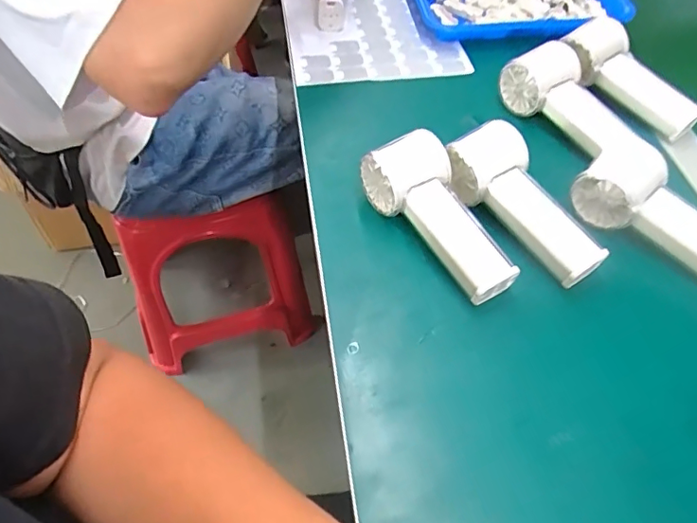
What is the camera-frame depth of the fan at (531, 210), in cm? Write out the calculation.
Edge pixels: (465, 134), (577, 283)
Actual span parallel to the image plane ≈ 15.3 cm
Apparent span = √((577 - 465)² + (283 - 134)²) = 186 px
Focal length ≈ 530 px
Depth = focal length × actual span / apparent span = 530 × 15.3 / 186 = 43.6 cm
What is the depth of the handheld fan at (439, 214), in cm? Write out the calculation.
Edge pixels: (387, 143), (485, 302)
Actual span parallel to the image plane ≈ 15.2 cm
Apparent span = √((485 - 387)² + (302 - 143)²) = 187 px
Depth = focal length × actual span / apparent span = 530 × 15.2 / 187 = 43.1 cm
